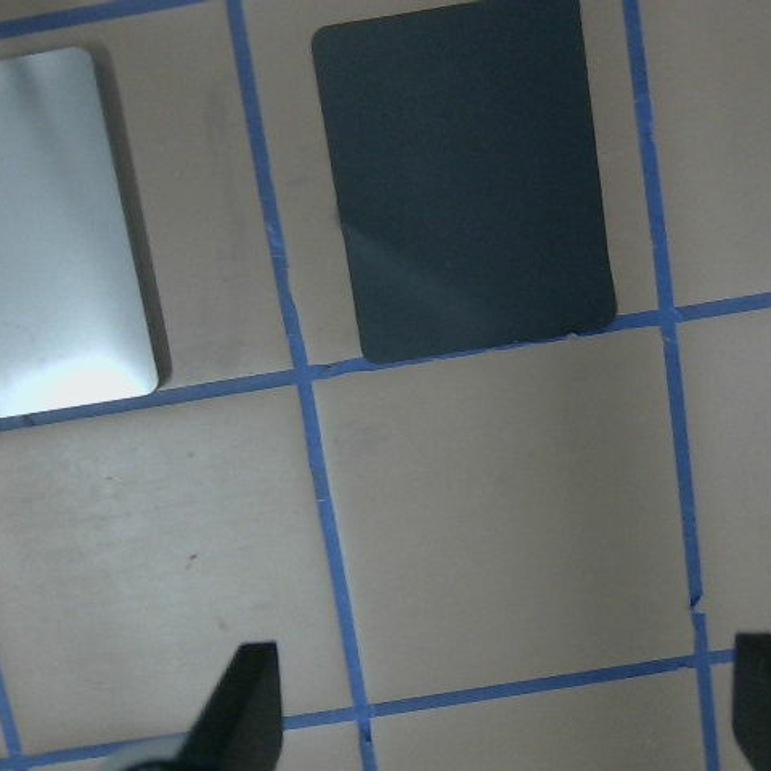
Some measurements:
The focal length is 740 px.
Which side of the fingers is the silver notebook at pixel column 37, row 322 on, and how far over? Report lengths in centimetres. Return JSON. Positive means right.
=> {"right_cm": -27.2}
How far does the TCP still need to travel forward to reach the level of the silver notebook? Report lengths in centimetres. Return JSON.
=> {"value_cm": 31.7}
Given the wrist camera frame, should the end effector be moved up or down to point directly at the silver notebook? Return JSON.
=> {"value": "up"}
